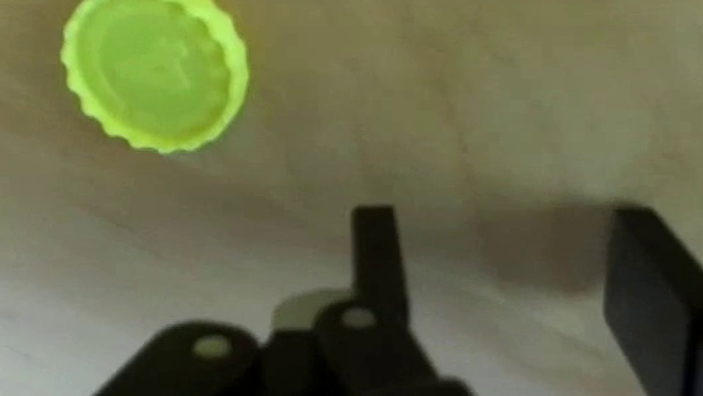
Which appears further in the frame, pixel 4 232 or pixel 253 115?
pixel 4 232

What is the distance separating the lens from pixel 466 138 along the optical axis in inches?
6.66

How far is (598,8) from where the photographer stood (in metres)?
0.152

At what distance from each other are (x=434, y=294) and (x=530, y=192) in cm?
3.0

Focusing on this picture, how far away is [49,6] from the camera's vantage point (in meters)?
0.169

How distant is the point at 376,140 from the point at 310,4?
28mm

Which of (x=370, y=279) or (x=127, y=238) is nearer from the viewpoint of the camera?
(x=370, y=279)

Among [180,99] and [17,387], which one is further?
[17,387]

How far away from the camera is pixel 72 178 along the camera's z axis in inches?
7.50

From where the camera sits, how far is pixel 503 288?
0.186 meters

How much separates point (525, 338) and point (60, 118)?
0.324ft

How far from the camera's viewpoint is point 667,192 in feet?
0.552

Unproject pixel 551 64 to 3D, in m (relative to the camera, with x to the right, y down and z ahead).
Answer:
(0.033, -0.022, 0.158)

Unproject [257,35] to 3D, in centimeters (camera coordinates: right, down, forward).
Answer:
(-1.6, -2.8, 16.5)

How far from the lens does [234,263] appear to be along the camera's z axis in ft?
0.641

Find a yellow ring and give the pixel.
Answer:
(156, 63)

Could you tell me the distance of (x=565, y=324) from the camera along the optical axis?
189mm

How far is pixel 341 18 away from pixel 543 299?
0.067 m
